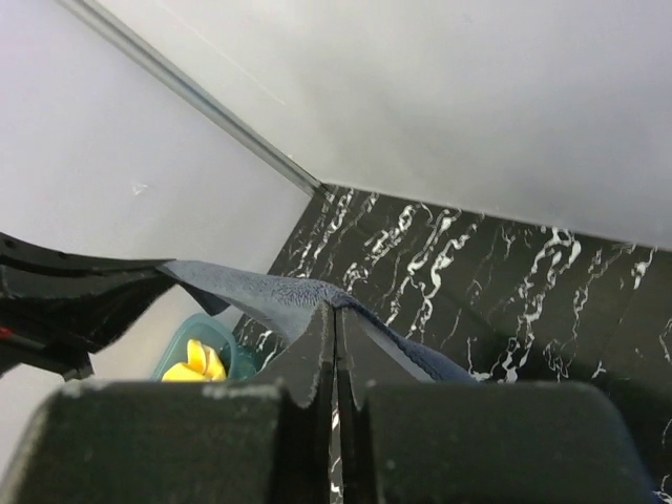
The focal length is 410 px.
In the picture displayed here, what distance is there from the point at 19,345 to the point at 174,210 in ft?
1.707

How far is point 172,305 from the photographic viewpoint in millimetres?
784

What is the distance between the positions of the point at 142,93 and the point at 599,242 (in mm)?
683

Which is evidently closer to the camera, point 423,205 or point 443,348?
point 443,348

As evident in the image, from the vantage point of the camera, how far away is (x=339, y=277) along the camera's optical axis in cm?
67.7

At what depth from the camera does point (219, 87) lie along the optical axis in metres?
0.633

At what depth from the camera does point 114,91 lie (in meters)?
0.639

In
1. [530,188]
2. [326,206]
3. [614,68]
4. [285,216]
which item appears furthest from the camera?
[285,216]

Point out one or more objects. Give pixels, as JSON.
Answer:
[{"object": "towel", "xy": [274, 295]}]

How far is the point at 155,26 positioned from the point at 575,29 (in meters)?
0.515

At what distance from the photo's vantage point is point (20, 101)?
57.9cm

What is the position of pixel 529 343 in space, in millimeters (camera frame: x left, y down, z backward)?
(-199, 91, -428)

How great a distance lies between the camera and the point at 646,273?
386 mm

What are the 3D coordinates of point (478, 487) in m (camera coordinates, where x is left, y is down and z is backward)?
(-0.010, 0.017, -0.029)

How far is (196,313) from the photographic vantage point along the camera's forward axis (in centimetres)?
79.0

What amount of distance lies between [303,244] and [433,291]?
1.059 feet

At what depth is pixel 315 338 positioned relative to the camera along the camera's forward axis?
0.346 feet

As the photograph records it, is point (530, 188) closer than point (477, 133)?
No
